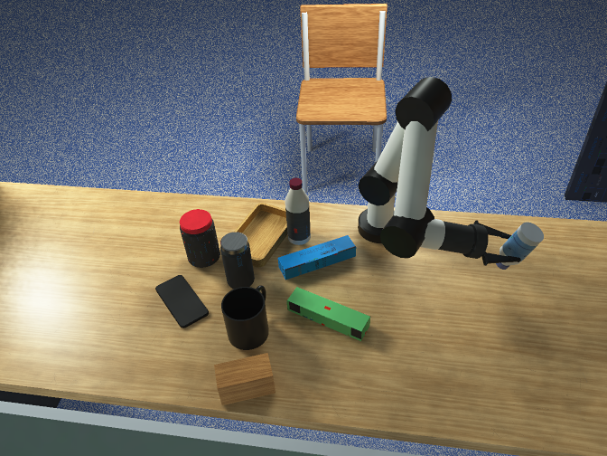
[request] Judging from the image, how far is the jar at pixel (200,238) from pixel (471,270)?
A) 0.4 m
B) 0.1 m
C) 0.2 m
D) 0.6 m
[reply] D) 0.6 m
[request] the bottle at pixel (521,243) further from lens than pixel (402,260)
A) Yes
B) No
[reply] B) No
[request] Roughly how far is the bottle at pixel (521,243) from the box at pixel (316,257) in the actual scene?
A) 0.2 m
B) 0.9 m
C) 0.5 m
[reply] C) 0.5 m
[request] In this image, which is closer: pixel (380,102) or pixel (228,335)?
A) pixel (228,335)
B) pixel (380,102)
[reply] A) pixel (228,335)
